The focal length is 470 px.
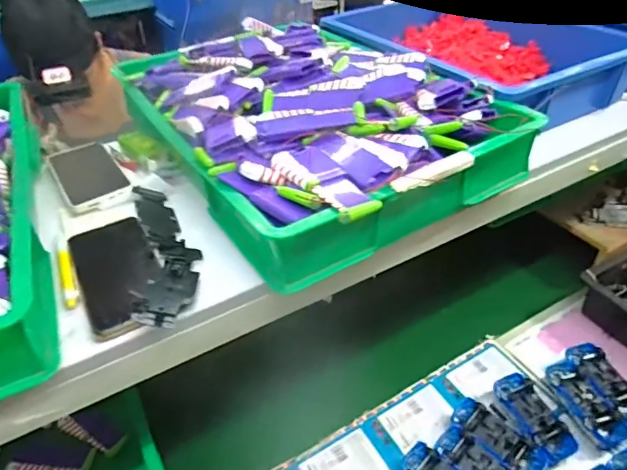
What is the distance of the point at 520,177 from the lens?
21.87 inches

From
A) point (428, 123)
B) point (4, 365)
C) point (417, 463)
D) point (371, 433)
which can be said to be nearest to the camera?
point (4, 365)

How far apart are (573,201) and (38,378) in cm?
96.9

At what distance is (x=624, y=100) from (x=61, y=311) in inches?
32.98

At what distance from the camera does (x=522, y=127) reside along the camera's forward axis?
51.3cm

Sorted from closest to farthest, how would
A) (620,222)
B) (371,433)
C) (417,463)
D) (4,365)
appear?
1. (4,365)
2. (417,463)
3. (371,433)
4. (620,222)

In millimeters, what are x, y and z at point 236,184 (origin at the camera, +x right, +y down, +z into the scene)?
(-74, -48, 445)

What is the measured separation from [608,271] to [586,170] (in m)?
0.28

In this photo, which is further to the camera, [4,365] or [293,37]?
[293,37]

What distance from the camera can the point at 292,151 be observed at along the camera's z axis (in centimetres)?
46.9

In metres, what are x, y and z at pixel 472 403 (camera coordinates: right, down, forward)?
(0.237, 0.252, 0.696)

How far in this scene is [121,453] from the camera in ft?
2.24

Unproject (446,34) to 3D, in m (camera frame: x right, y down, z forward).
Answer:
(0.256, -0.385, 0.897)

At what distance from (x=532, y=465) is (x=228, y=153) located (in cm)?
57.9

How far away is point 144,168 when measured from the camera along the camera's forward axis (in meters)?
0.62

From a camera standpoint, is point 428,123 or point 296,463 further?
point 296,463

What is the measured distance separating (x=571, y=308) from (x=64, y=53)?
105.2 centimetres

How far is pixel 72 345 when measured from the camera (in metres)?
0.41

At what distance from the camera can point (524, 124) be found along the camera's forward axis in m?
0.51

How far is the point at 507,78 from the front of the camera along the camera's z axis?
2.493 ft

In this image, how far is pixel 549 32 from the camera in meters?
0.83

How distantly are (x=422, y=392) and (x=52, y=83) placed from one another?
2.906 feet
